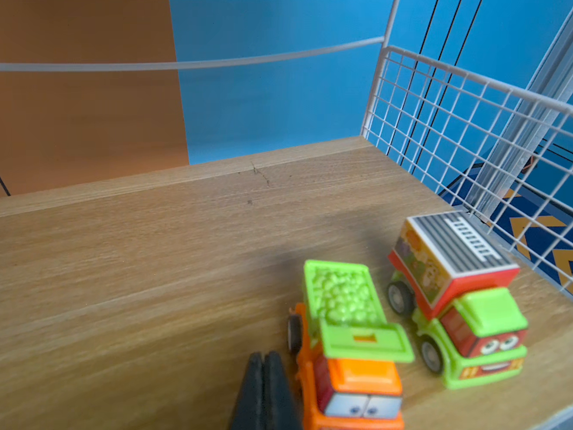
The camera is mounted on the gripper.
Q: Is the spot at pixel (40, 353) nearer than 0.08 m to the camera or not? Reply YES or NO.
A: NO
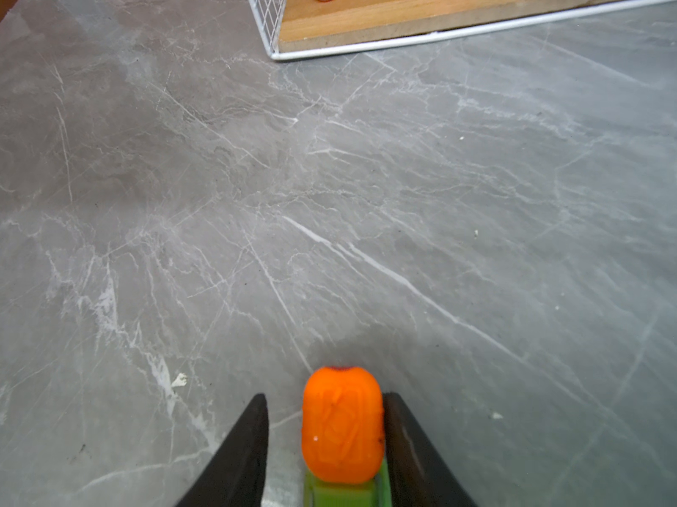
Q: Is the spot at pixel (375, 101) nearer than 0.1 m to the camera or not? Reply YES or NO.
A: NO
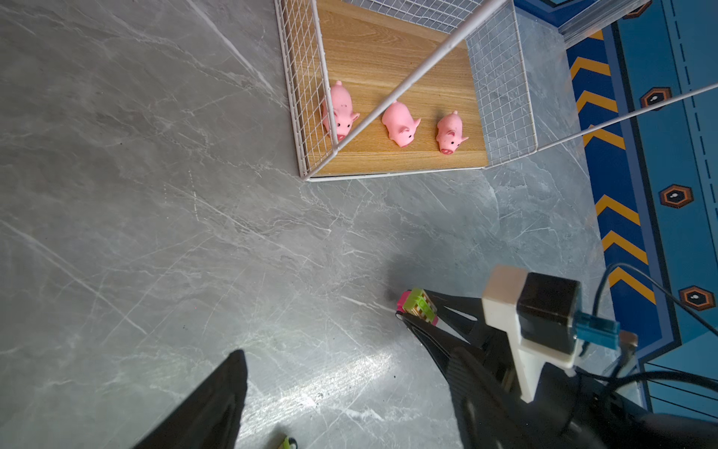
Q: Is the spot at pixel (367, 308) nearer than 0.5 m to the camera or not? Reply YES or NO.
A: YES
